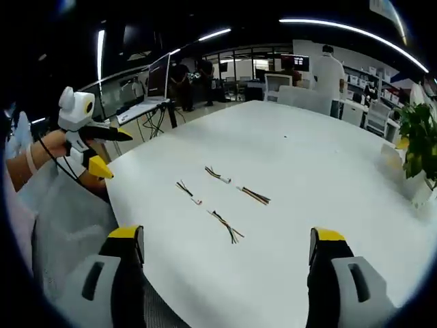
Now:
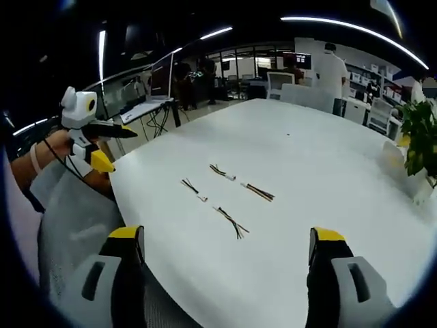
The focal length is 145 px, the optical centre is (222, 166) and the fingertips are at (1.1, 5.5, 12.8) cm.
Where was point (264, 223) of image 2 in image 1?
[260, 227]
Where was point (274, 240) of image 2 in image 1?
[269, 245]
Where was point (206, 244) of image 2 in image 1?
[200, 249]
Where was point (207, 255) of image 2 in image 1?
[202, 260]
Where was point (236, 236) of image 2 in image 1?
[231, 241]
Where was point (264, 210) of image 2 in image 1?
[260, 213]
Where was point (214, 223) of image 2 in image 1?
[208, 227]
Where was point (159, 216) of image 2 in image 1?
[153, 218]
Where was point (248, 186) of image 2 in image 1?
[244, 189]
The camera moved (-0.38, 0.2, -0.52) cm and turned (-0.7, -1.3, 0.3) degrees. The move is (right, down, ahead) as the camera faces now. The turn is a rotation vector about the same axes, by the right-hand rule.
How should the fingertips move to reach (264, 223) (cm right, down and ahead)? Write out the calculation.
Match in image 1: (260, 227)
Lens distortion: small
With the camera's turn undone = (260, 227) rotated by (0.7, 1.3, -0.3) degrees = (264, 225)
Shift in y = 225 − 223 = 2 px, too small to triangulate
Depth by eye ≈ 24.1 cm
Right of the camera ≈ 7.6 cm
Down from the camera ≈ 10.4 cm
Offset = (right, down, depth) − fingertips = (7.6, 10.4, 24.1) − (1.1, 5.5, 12.8) = (6.5, 4.9, 11.3) cm
Between the fingers? no
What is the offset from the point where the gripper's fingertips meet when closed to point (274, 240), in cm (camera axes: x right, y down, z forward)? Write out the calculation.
Match in image 1: (269, 245)
Lens distortion: too large to triangulate
Depth by eye ≈ 21.0 cm
Right of the camera ≈ 8.7 cm
Down from the camera ≈ 12.7 cm
Offset = (right, down, depth) − fingertips = (8.7, 12.7, 21.0) − (1.1, 5.5, 12.8) = (7.6, 7.2, 8.2) cm
Between the fingers? no
